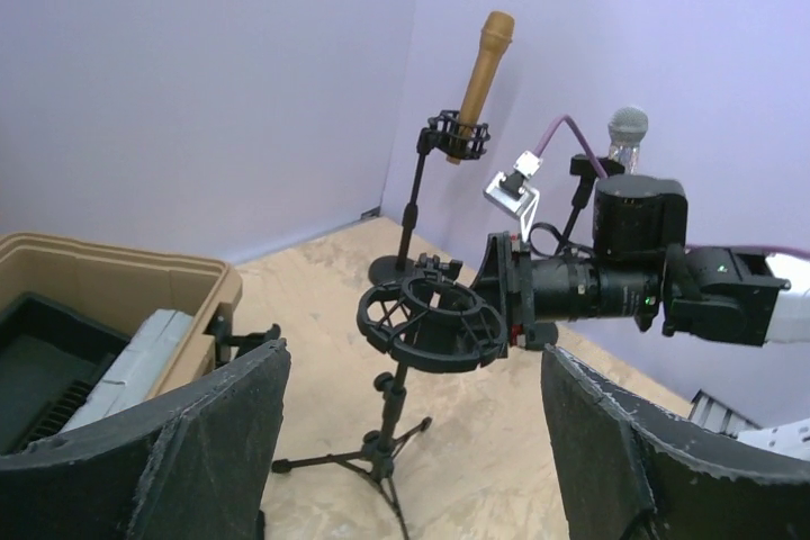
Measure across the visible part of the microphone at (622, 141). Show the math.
Real size ≈ 7.1 cm
Opposite edges: (617, 162), (633, 107)
Size in the image = sqrt((633 - 617)^2 + (162 - 107)^2) = 57 px
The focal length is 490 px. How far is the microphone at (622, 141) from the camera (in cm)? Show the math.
Distance from the camera = focal length * real size / size in the image = 490 * 7.1 / 57 = 61.0 cm
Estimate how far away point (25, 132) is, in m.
0.522
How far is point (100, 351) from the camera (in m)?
0.526
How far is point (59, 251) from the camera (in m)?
0.504
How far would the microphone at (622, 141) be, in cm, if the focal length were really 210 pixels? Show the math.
Distance from the camera = focal length * real size / size in the image = 210 * 7.1 / 57 = 26.2 cm
